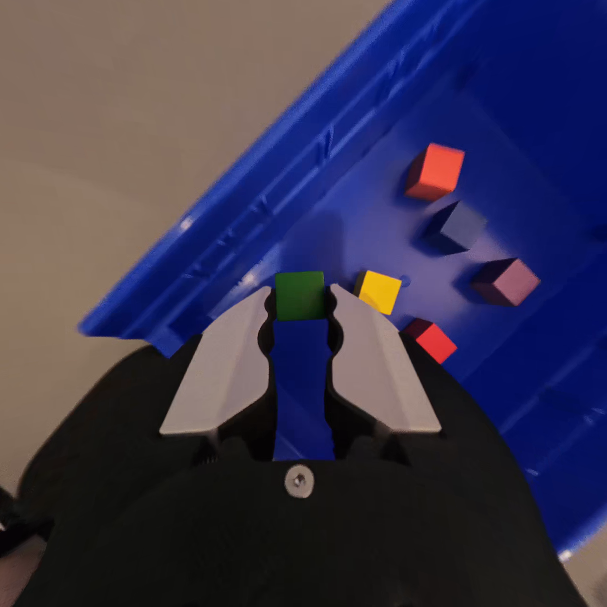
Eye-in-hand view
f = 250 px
camera-to-yellow cube at x=379, y=291 distance: 17.6 cm.
camera-to-purple cube at x=511, y=282 distance: 17.6 cm.
camera-to-blue box at x=229, y=223 distance: 12.1 cm.
camera-to-green cube at x=299, y=295 distance: 12.9 cm.
camera-to-orange cube at x=435, y=172 distance: 17.1 cm.
camera-to-red cube at x=433, y=341 distance: 17.8 cm.
the blue cube at x=460, y=228 z-depth: 17.4 cm.
